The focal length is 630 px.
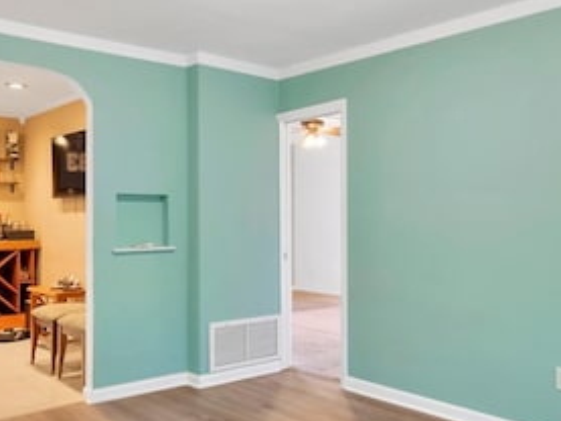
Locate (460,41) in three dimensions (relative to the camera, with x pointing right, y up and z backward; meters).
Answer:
(1.11, 1.04, -3.82)

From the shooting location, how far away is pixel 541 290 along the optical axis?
133 inches

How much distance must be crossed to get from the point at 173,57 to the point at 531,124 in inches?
105

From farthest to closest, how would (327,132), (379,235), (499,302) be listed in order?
(327,132) > (379,235) > (499,302)

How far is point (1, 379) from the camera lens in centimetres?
511

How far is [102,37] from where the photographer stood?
14.5ft

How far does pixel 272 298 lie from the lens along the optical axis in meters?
5.19

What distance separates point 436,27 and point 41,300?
4.48m

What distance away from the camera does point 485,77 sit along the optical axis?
3674mm

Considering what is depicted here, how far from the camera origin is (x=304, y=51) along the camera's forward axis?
4665 millimetres

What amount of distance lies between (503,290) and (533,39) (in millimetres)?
1425

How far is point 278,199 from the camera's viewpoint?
5.25 metres

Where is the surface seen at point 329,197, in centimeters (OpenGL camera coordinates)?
(83, 21, -1035)

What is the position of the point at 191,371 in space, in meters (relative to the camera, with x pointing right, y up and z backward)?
(-0.65, -1.21, -4.85)

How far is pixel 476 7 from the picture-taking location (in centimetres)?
357

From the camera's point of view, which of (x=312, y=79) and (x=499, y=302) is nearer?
(x=499, y=302)

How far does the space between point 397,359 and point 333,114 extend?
1.86m

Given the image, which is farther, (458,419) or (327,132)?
(327,132)

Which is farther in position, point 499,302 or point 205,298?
point 205,298

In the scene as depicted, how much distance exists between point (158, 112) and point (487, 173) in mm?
2427

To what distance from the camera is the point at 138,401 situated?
4438 millimetres

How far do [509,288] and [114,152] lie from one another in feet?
9.16

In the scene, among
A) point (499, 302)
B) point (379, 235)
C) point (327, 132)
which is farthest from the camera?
point (327, 132)
